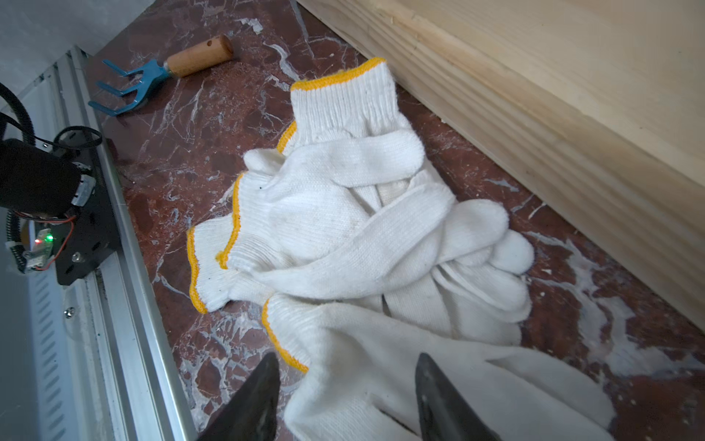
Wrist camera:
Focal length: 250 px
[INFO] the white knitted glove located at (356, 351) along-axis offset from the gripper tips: 1.0 in.
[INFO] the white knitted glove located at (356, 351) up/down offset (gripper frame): 1.1 in down.
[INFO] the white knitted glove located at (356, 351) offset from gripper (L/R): 0.2 in right.
